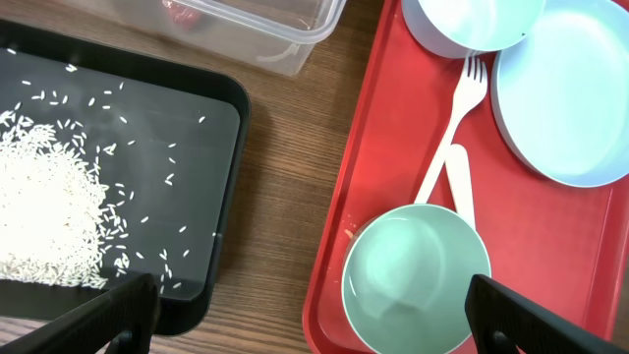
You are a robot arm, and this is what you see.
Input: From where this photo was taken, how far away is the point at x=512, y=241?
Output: 30.4cm
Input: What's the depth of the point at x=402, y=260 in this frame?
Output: 28.1cm
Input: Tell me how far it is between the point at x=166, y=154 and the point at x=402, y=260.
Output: 21.7cm
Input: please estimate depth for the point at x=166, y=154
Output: 25.4cm
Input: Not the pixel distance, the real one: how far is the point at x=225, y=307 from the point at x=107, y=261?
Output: 9.8cm
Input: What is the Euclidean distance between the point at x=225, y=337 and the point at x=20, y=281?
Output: 15.7cm
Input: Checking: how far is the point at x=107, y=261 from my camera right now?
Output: 24.5cm
